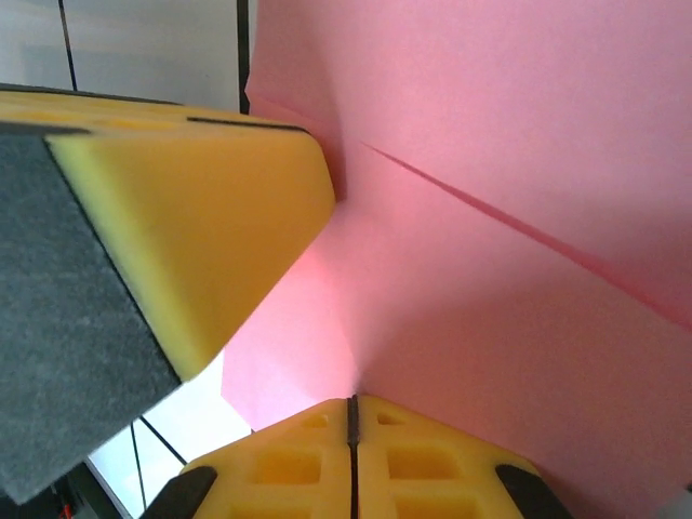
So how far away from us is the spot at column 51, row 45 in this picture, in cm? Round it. Somewhere near 16 centimeters.
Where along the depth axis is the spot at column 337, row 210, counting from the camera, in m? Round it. Approximately 0.08 meters.
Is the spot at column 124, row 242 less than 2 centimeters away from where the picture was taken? No.
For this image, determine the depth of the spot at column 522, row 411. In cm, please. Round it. 7 centimeters or so.
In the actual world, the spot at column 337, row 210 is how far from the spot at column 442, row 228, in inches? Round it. Approximately 1 inch.
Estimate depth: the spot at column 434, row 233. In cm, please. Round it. Roughly 7 centimeters from the viewpoint.
